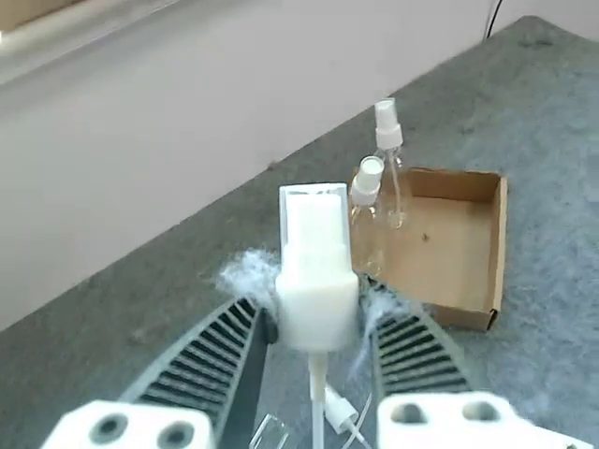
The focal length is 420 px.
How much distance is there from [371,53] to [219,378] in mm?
540

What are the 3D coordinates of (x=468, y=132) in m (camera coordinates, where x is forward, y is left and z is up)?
(0.538, -0.214, 0.114)

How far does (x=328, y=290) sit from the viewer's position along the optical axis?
4.31 inches

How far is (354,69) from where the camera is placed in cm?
55.6

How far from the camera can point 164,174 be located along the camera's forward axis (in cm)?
49.4

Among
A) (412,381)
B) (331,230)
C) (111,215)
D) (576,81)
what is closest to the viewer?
(412,381)

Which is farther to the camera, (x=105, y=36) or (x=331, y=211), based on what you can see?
(x=105, y=36)

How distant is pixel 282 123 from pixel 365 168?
24.4 centimetres

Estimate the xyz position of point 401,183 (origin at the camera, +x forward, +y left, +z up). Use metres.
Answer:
(0.450, -0.108, 0.041)

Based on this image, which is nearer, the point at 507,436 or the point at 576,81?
the point at 507,436

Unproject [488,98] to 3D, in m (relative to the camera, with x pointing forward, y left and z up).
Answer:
(0.570, -0.253, 0.166)

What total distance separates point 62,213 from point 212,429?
45.0 centimetres

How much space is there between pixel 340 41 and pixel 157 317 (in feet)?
1.268

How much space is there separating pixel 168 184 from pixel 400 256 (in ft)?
0.924

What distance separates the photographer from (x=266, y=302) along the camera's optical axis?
4.59 inches

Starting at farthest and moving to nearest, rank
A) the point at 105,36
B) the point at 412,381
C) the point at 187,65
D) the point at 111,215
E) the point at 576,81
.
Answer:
the point at 576,81 → the point at 111,215 → the point at 187,65 → the point at 105,36 → the point at 412,381

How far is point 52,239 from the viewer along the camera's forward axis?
1.530ft

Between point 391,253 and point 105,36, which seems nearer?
point 105,36

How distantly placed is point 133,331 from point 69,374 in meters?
0.074

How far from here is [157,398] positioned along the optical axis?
0.274ft

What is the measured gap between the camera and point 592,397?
0.331 metres

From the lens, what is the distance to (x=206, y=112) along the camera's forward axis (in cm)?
47.7

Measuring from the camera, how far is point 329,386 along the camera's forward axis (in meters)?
0.373
